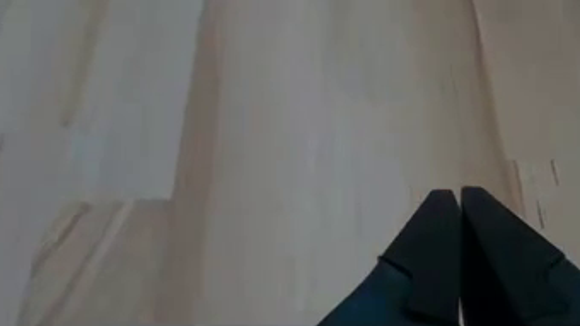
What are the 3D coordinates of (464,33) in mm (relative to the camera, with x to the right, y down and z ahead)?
(87, -64, 263)

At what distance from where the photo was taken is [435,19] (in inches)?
10.57

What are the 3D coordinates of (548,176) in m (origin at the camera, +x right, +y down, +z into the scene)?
(0.109, 0.006, 0.223)

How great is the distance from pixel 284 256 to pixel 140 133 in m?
0.083

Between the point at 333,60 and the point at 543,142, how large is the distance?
0.103 meters

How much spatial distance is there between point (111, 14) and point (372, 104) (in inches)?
5.38

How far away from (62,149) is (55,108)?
0.87 inches

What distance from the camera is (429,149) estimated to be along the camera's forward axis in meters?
0.234

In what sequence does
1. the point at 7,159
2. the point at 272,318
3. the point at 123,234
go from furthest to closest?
the point at 7,159 > the point at 123,234 > the point at 272,318

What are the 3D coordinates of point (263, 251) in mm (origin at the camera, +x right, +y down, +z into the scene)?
(-9, 33, 220)

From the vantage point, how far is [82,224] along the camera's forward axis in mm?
232

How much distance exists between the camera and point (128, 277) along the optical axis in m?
0.221

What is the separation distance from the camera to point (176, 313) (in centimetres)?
21.3

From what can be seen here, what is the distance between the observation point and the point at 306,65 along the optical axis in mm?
261

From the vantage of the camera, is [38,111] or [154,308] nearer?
[154,308]

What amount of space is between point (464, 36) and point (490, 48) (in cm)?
1.4

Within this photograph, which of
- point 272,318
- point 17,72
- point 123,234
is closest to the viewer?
point 272,318

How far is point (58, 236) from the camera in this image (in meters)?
0.231

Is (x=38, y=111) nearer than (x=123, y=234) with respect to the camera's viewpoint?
No

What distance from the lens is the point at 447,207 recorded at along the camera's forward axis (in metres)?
0.092

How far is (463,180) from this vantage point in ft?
0.741

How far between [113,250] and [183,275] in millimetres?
29
